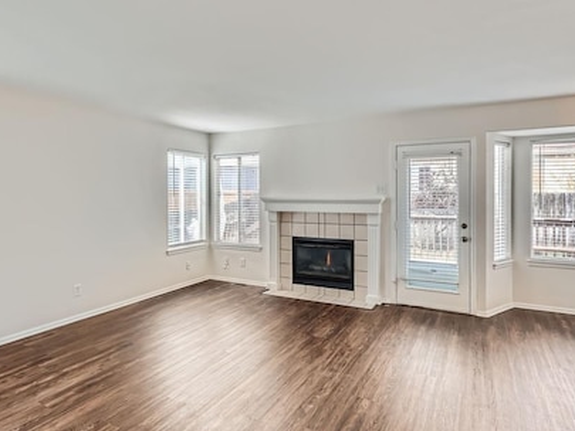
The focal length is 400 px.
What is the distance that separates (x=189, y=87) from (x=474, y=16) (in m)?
2.39

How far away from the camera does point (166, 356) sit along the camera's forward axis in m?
3.44

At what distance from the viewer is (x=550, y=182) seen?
510 cm

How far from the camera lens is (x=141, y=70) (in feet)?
10.5

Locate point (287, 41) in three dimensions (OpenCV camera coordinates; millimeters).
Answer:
(-9, -1179, 2733)

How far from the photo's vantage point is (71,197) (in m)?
4.24

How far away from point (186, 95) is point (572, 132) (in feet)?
14.3

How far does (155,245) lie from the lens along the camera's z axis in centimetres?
542

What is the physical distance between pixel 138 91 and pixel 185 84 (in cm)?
55

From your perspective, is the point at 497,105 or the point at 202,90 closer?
the point at 202,90

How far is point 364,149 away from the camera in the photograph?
17.8 ft

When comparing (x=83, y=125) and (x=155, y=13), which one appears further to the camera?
(x=83, y=125)

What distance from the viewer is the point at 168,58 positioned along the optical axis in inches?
116

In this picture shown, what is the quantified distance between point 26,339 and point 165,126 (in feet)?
10.3

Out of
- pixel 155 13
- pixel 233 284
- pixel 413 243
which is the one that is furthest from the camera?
pixel 233 284

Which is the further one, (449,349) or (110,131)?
(110,131)

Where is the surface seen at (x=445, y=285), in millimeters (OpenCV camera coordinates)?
(1876, 844, 5064)

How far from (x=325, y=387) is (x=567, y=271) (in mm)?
3652

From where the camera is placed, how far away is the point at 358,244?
5.48 m

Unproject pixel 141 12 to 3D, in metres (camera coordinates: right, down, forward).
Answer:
(-0.83, -1.15, 2.20)

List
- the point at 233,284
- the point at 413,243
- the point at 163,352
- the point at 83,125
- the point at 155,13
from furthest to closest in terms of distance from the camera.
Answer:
the point at 233,284
the point at 413,243
the point at 83,125
the point at 163,352
the point at 155,13

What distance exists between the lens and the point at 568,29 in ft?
8.75

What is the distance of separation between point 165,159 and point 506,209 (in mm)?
4439
